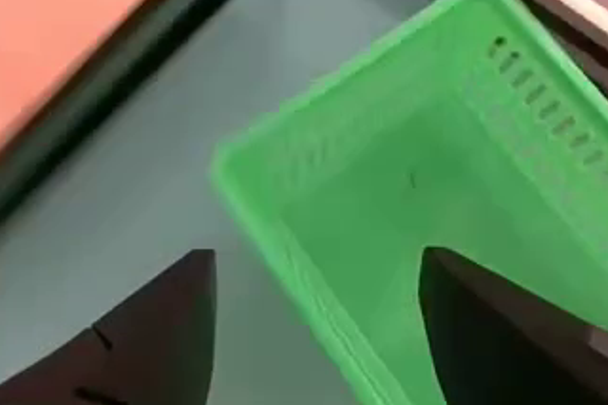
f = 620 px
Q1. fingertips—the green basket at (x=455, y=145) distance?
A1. It measures 5.8 in.

